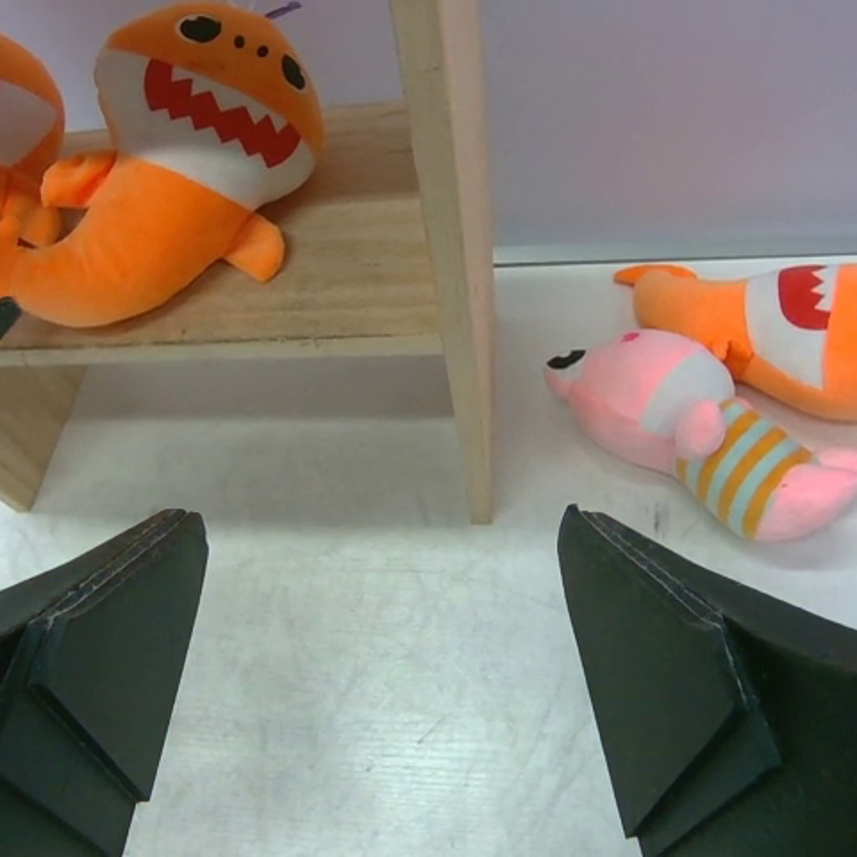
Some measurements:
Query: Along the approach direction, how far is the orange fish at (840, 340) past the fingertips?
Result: 9.7 in
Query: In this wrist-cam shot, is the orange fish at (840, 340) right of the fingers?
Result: yes
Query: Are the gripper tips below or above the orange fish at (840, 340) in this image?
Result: below
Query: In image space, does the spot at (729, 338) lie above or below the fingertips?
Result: above
